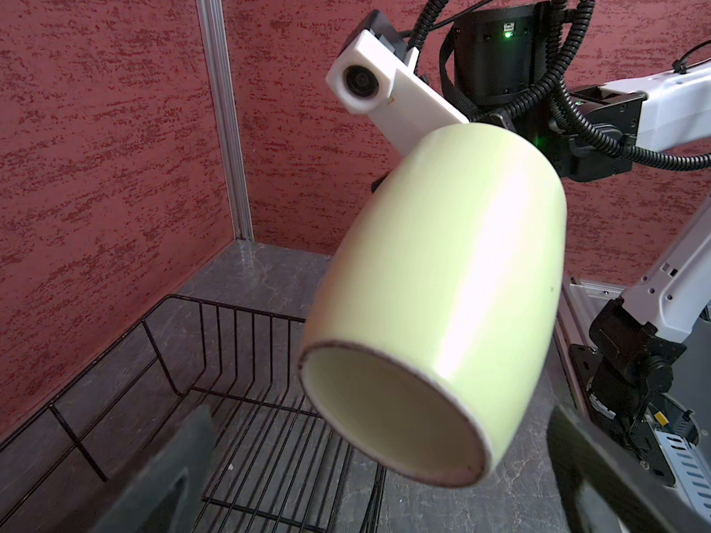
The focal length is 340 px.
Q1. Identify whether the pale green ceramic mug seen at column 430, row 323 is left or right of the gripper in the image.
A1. Right.

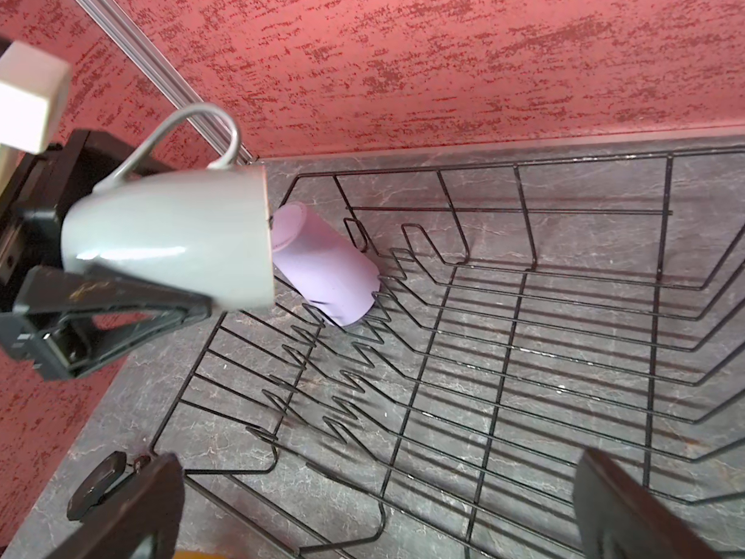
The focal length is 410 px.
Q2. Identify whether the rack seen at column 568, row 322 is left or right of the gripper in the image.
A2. Right.

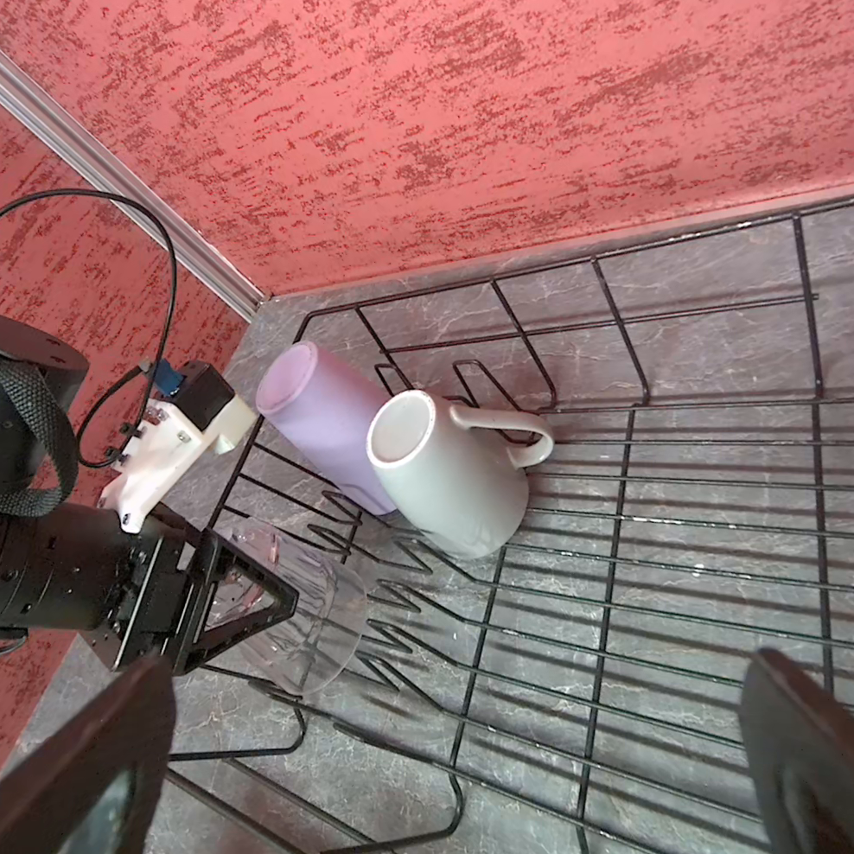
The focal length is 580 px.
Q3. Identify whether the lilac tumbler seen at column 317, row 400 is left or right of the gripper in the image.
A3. Left.

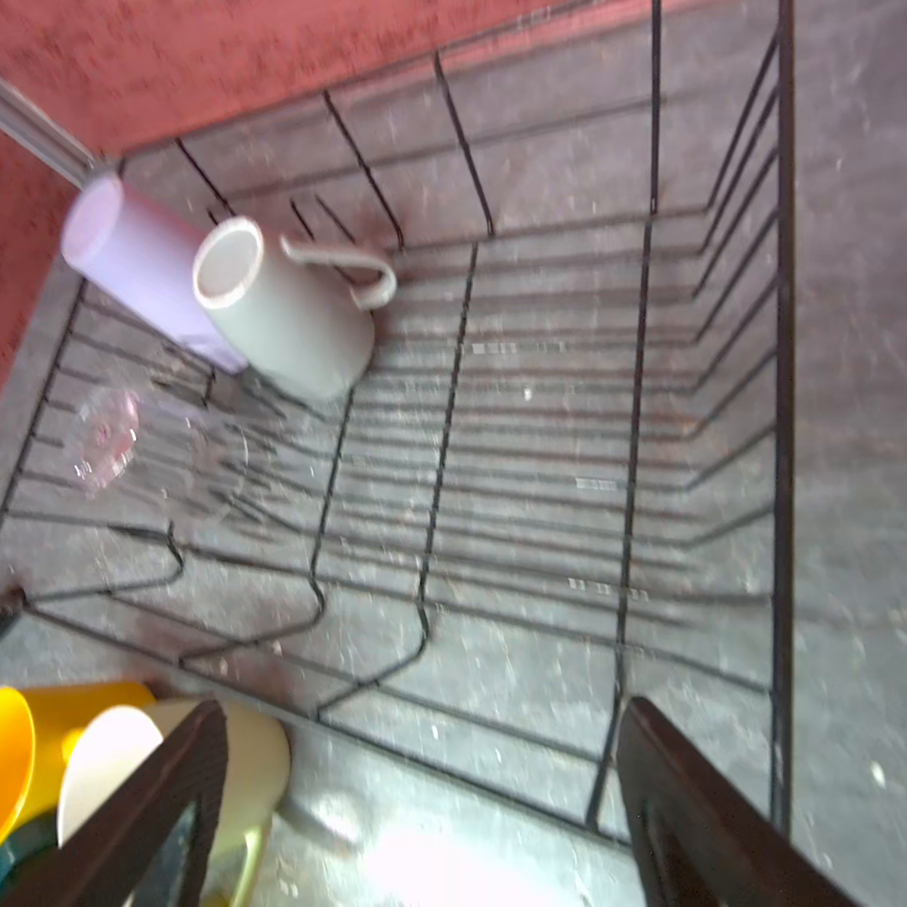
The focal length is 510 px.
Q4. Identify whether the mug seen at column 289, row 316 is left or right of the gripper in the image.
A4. Left.

